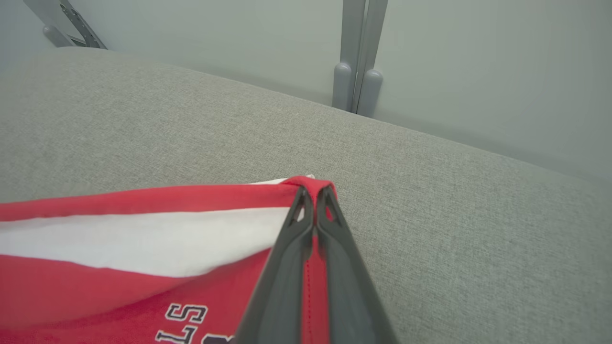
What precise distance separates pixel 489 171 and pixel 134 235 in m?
0.32

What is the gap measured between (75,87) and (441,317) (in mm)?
490

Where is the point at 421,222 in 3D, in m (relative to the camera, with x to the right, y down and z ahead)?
(0.097, 0.043, 0.195)

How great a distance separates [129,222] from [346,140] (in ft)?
0.68

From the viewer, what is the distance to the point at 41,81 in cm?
33.1

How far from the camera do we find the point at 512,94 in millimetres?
403

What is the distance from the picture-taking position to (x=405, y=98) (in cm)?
50.9

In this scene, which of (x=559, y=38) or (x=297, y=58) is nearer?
(x=559, y=38)

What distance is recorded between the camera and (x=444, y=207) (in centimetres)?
20.4

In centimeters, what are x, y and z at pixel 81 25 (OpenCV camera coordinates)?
(-81.1, -52.8, 81.1)

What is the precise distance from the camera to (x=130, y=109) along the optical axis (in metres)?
0.28

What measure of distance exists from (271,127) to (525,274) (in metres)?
0.26

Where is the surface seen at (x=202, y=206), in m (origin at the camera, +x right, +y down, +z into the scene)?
(-0.081, 0.028, 0.186)

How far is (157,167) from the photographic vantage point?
0.23m

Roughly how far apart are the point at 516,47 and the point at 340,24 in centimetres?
28.8

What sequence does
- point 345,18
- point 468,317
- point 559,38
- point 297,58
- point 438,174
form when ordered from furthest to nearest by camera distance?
point 297,58 → point 345,18 → point 559,38 → point 438,174 → point 468,317

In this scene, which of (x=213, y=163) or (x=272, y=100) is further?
(x=272, y=100)

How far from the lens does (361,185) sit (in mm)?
216

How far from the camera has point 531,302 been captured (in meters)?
0.16

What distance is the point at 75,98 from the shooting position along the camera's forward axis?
0.30m

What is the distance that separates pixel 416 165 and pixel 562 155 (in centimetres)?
45.2

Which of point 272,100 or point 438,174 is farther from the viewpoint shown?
point 272,100

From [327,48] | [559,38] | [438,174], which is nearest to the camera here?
[438,174]
